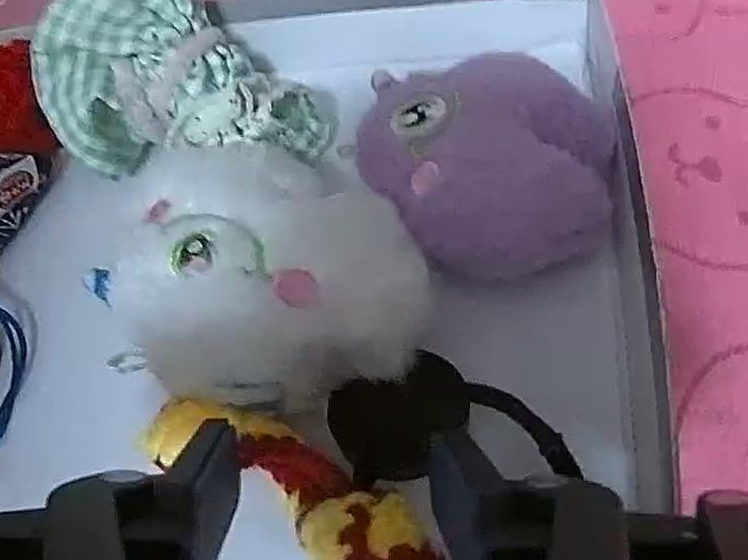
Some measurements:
To push the purple plush at column 499, row 180 toward the white plush at column 265, row 280, which side of the purple plush at column 499, row 180 does my hand go on, right or left, from the camera's view? Format: JSON

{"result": "right"}

If a detector's box slid from the purple plush at column 499, row 180 onto the white plush at column 265, row 280 by mistake, did it slide right or left? Format: JSON

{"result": "left"}

